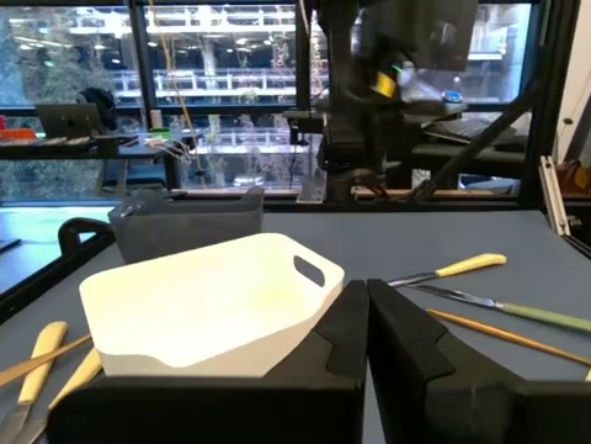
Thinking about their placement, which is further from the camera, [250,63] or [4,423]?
[250,63]

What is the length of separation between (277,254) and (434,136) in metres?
0.78

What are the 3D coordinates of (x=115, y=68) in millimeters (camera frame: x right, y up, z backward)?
(-1382, 1179, -3183)

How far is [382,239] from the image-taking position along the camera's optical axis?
0.62 meters

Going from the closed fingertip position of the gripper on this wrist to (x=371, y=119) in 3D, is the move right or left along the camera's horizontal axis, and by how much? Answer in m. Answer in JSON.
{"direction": "right", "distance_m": 0.081}

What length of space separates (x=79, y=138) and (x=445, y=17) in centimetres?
203.5

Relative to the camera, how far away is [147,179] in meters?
2.86

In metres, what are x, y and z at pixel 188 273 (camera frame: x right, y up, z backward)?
(-0.105, -0.051, -0.405)

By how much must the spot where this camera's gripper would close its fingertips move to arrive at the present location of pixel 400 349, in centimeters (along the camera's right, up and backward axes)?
(0.0, -0.2, 3.9)

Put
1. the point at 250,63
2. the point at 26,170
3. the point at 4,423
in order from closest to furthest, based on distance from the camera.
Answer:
1. the point at 4,423
2. the point at 250,63
3. the point at 26,170

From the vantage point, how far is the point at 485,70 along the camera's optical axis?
10.240 feet

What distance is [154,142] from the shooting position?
2307 mm

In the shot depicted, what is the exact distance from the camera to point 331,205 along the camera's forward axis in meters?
0.77

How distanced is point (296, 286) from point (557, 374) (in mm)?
255

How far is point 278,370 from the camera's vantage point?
6.1cm

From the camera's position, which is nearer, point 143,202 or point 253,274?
point 253,274

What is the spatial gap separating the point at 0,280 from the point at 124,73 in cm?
170.2

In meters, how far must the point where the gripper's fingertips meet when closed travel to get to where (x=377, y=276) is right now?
0.42

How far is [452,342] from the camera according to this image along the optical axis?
68 mm

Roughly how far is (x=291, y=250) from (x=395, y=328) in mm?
342

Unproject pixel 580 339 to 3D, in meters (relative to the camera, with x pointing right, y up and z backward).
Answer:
(0.281, -0.116, -0.368)

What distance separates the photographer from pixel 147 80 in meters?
3.08

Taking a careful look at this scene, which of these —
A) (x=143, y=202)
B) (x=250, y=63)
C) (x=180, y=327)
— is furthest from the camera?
(x=250, y=63)

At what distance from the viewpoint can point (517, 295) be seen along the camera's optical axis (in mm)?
455

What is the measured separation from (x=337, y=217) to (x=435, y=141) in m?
0.49

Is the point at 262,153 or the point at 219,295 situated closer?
the point at 219,295

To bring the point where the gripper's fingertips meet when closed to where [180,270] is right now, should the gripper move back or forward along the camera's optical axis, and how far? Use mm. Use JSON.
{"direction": "forward", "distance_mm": 291}
